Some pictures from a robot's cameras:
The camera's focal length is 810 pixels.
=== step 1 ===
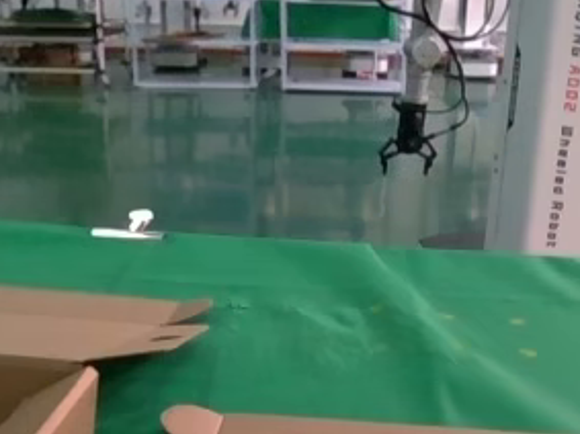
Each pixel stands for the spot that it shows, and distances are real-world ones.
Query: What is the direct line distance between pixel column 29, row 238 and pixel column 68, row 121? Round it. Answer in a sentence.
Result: The vector from pixel column 29, row 238 to pixel column 68, row 121 has a length of 3.9 metres.
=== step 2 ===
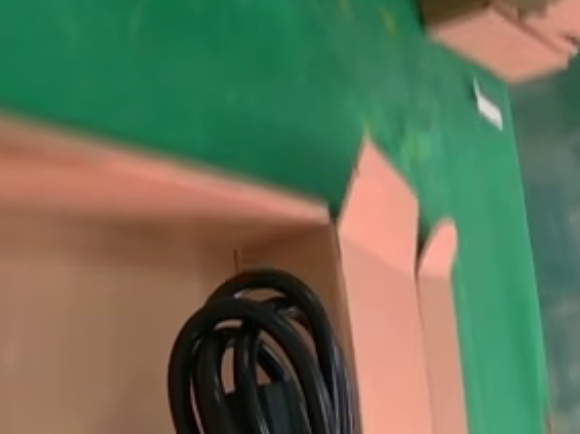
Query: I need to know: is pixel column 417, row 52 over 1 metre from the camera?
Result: Nope
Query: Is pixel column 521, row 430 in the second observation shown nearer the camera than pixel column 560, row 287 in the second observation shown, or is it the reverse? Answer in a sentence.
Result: For pixel column 521, row 430 in the second observation shown versus pixel column 560, row 287 in the second observation shown, closer to the camera is pixel column 521, row 430 in the second observation shown.
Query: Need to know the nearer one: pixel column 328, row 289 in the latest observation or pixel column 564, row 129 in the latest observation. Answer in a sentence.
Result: Of the two, pixel column 328, row 289 in the latest observation and pixel column 564, row 129 in the latest observation, the one nearest the camera is pixel column 328, row 289 in the latest observation.
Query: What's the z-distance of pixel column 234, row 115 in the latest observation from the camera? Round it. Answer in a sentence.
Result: The distance from the camera to pixel column 234, row 115 in the latest observation is 0.4 metres.
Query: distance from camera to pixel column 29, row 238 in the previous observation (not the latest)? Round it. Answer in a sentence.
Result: Pixel column 29, row 238 in the previous observation (not the latest) appears at a camera distance of 0.8 metres.
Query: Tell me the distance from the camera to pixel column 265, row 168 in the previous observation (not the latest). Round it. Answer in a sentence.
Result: The camera is separated from pixel column 265, row 168 in the previous observation (not the latest) by 3.7 metres.
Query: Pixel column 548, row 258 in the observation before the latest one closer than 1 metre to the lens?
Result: Yep
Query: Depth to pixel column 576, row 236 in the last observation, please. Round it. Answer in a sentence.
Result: Along the camera's viewing axis, pixel column 576, row 236 in the last observation is 3.1 metres out.
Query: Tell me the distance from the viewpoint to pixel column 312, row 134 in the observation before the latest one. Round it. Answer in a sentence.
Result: Seen from the camera, pixel column 312, row 134 in the observation before the latest one lies at a depth of 4.4 metres.
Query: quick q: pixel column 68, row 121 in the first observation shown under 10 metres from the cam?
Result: Yep
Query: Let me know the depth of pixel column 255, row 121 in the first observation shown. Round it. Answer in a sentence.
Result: The z-distance from the camera to pixel column 255, row 121 in the first observation shown is 4.7 metres.
